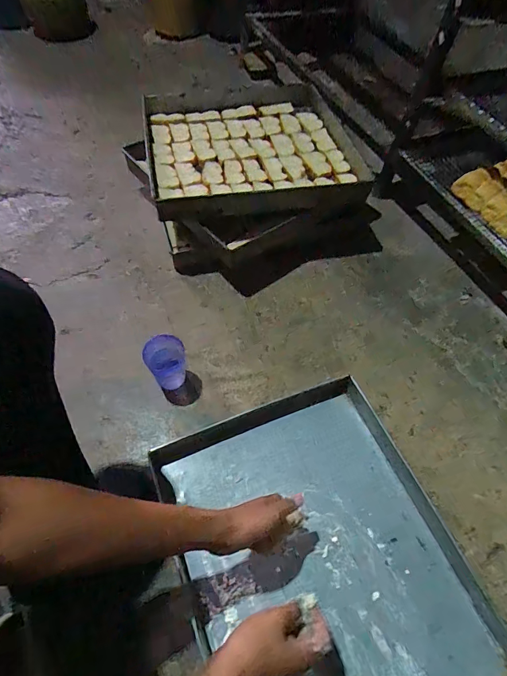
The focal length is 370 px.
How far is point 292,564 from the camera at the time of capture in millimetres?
601

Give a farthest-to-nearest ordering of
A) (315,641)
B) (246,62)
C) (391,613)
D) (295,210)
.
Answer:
1. (246,62)
2. (295,210)
3. (391,613)
4. (315,641)

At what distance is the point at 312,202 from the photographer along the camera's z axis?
0.853m

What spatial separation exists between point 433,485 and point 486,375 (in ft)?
0.961

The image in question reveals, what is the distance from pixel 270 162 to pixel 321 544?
861 millimetres

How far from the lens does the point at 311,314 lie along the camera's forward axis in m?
0.875

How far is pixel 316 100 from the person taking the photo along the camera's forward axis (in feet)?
3.496

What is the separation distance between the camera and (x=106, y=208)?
1.050 meters

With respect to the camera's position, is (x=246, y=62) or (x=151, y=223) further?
(x=246, y=62)

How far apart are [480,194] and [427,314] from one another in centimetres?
29.2

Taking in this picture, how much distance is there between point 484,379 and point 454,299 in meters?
0.215

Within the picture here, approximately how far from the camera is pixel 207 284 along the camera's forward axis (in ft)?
2.961

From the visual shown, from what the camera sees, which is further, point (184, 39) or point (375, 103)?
point (184, 39)

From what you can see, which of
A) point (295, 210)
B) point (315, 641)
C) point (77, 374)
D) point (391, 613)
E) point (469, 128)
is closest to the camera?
point (315, 641)

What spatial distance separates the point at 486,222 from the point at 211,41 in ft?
5.311

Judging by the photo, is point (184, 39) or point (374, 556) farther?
point (184, 39)

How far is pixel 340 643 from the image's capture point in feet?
1.826

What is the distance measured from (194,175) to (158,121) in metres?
0.274

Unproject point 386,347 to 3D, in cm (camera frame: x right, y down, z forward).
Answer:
(30.1, 2.1, 83.7)

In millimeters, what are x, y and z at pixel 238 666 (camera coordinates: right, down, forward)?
(-14, 324, 366)

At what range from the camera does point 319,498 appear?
657 mm

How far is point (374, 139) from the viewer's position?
1.048m

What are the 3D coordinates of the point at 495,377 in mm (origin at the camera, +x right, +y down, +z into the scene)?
(533, 88, 816)
